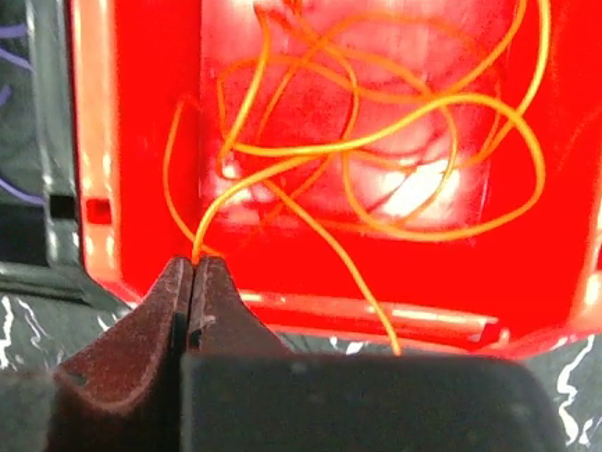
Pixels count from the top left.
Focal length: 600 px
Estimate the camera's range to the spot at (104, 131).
The depth is 13.0 centimeters.
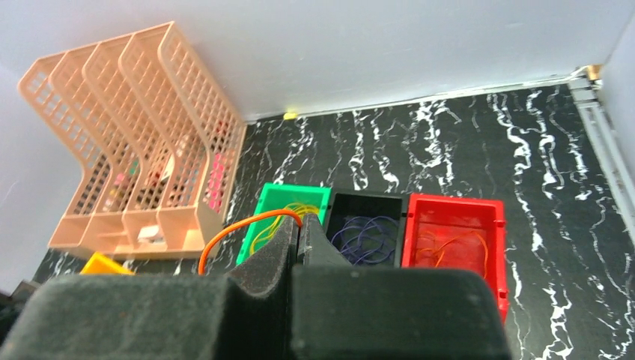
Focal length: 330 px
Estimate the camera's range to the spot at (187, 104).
The depth is 56.5 centimeters.
